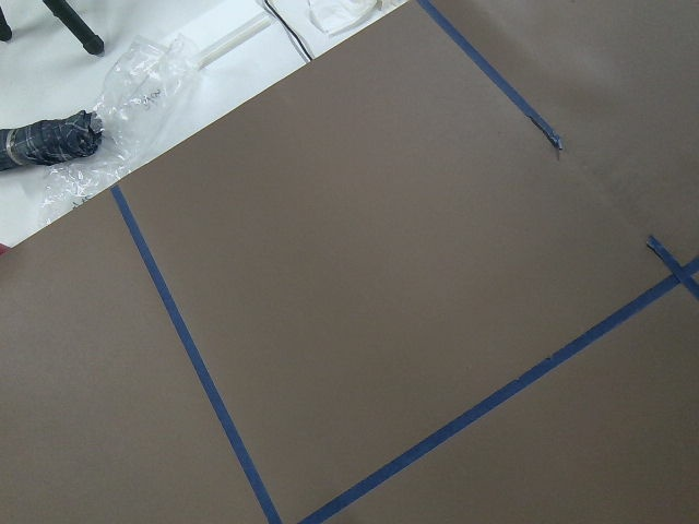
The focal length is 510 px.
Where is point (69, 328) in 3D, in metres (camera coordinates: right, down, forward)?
(-0.281, 0.063, 0.508)

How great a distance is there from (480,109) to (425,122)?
0.183 ft

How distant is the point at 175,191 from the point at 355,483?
0.341 meters

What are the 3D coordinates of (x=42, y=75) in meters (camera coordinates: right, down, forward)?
(-0.462, -0.284, 0.758)

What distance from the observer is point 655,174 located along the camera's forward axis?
18.17 inches

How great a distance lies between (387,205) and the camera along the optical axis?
0.494 meters

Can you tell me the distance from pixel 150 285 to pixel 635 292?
449mm

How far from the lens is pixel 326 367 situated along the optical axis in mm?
455

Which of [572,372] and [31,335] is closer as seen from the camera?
[572,372]

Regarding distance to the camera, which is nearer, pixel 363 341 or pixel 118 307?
pixel 363 341

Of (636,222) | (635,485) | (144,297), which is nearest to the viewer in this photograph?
(635,485)

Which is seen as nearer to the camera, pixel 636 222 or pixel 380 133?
pixel 636 222

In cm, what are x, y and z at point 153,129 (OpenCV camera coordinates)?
(-26.3, -18.2, 68.0)

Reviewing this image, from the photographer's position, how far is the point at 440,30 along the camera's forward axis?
54.8 cm

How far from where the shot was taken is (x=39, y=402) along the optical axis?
1.598ft

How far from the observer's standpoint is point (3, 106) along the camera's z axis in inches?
29.64

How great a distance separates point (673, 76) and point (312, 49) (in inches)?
16.91

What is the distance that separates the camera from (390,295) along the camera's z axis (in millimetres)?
466

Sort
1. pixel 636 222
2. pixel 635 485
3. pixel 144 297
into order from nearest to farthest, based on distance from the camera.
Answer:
pixel 635 485 < pixel 636 222 < pixel 144 297

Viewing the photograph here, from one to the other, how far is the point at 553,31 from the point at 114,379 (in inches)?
22.08

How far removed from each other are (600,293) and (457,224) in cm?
13.7

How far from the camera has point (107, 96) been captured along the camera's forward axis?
671 millimetres

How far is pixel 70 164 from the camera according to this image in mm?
663
